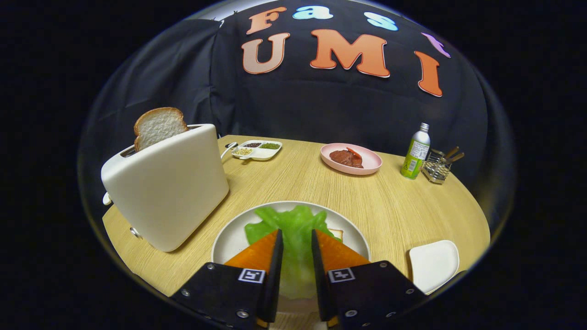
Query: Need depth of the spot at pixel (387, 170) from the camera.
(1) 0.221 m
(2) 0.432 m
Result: (2)
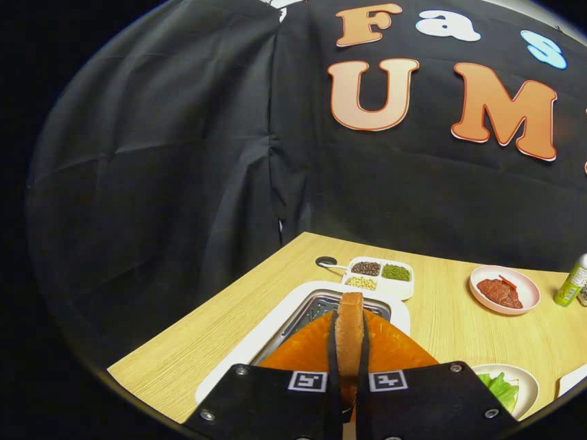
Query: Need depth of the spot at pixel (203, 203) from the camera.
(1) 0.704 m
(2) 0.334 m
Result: (1)
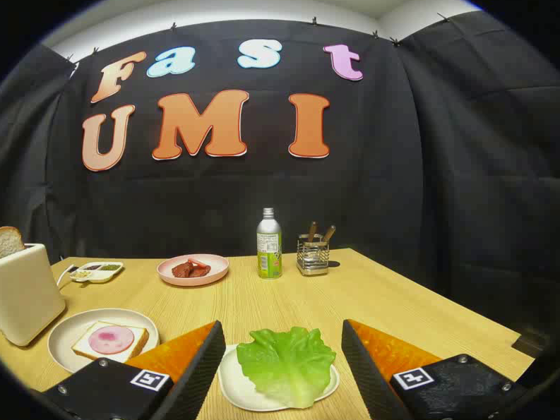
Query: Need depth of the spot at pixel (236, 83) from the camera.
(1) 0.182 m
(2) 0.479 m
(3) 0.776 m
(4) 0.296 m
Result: (3)
